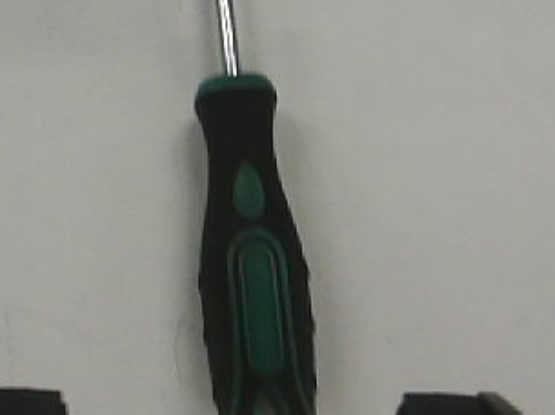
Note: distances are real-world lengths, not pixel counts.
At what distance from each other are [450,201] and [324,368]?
63 millimetres

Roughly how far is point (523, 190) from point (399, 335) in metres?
0.058

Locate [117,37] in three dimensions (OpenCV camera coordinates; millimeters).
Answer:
(-51, -54, 284)

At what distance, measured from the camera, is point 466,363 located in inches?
10.31

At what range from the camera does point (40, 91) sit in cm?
27.9

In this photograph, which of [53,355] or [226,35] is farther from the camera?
[226,35]

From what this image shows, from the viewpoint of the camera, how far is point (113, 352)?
0.856 feet

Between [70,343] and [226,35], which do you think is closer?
[70,343]

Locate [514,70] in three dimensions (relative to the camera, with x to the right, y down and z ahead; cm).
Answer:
(7.3, -4.2, 28.3)

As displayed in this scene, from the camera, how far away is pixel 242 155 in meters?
0.263

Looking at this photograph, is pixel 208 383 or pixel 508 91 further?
pixel 508 91

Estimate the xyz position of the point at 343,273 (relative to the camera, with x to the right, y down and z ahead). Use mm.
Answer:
(19, 20, 267)

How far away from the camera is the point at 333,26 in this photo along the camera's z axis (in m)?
0.285

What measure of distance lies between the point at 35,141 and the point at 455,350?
5.54 inches

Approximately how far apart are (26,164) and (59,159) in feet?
0.033

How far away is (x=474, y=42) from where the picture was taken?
285 millimetres

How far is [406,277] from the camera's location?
0.876 feet

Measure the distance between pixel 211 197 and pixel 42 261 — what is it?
0.179 feet

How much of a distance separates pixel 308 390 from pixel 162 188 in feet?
0.244

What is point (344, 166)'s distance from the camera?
275 mm

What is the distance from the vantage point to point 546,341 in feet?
0.866
